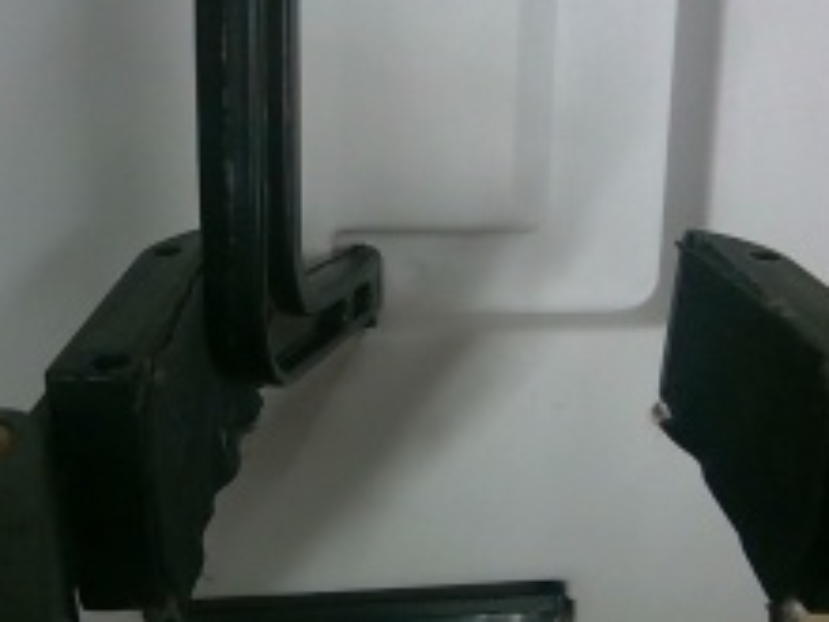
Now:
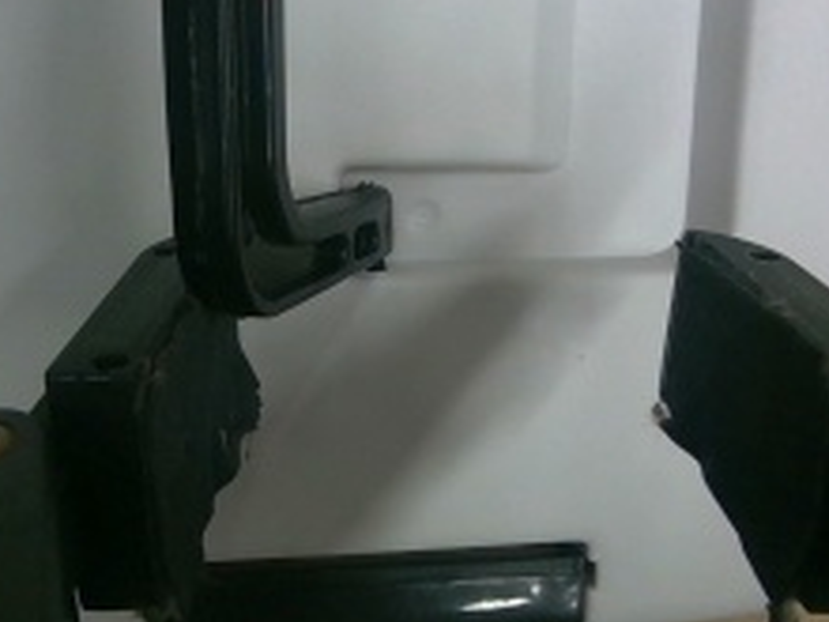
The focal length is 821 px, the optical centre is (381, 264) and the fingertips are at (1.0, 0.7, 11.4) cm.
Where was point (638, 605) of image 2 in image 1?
out of view
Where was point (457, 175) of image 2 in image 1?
[444, 237]
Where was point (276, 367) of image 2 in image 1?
[280, 416]
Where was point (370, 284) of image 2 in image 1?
[364, 339]
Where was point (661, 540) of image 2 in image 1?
[640, 569]
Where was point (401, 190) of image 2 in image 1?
[390, 250]
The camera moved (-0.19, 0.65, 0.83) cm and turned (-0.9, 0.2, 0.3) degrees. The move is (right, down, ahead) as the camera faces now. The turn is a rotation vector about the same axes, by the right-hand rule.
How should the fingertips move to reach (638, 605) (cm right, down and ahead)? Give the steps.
Same point in image 1: out of view, so can't triangulate
Depth by eye ≈ 13.8 cm
Right of the camera = (x − centre x) × depth ÷ focal length = (638 − 381) × 13.8 ÷ 821 = 4.3 cm
Down from the camera = (y − centre y) × depth ÷ focal length = (605 − 264) × 13.8 ÷ 821 = 5.7 cm
From the fingertips = (right, down, depth) − fingertips = (4.3, 5.7, 13.8) − (1.0, 0.7, 11.4) = (3.3, 5.0, 2.4) cm
Would closing now pinch that exact spot? no
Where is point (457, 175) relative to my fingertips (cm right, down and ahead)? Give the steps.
Same point in image 1: (444, 237)
Lens distortion: small
With the camera's turn undone = (444, 237) rotated by (0.9, -0.2, -0.3) degrees = (441, 224)
Parallax in y = 224 − 175 = 49 px
Pixels from centre = 224 − 264 = -40 px
Depth = (focal length × move down − pixels from centre × move ahead) ÷ parallax = (821 × 0.65 − (-40) × 0.83) ÷ 49 = (533.65 − (-33.2)) ÷ 49 = 566.85 ÷ 49 = 11.6 cm
Right of the camera = (x − centre x) × depth ÷ focal length = (457 − 381) × 11.6 ÷ 821 = 1.1 cm
Down from the camera = (y − centre y) × depth ÷ focal length = (175 − 264) × 11.6 ÷ 821 = -1.3 cm
From the fingertips = (right, down, depth) − fingertips = (1.1, -1.3, 11.6) − (1.0, 0.7, 11.4) = (0.1, -2.0, 0.2) cm
Would closing now pinch that exact spot? no
